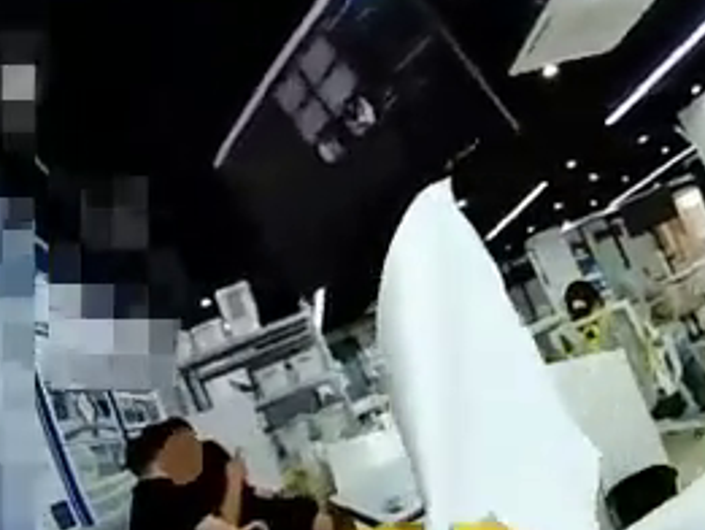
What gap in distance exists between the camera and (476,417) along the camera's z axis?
138 millimetres

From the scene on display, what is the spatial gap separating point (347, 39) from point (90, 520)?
251.6cm

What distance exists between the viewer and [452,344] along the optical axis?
145 mm

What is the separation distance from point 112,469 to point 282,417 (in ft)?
7.42

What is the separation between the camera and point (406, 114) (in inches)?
31.39

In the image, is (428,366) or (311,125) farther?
(311,125)

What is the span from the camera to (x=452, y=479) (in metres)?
0.12

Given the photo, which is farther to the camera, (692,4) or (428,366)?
(692,4)

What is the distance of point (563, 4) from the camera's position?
286.8cm

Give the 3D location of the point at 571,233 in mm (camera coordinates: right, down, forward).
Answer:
(1965, -286, 4862)

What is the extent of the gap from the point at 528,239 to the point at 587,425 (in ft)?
10.51

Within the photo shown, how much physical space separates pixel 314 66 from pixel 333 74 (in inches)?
1.68

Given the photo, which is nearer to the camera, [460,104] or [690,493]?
[690,493]

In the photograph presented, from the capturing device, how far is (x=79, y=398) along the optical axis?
2900 millimetres

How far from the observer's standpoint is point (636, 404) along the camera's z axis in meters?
1.91

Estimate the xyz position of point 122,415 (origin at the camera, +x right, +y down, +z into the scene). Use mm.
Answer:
(-1532, 964, 3439)

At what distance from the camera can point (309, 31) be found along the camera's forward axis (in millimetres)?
847

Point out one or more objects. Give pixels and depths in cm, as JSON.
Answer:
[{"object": "paper sheet", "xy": [474, 385], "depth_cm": 14.3}]
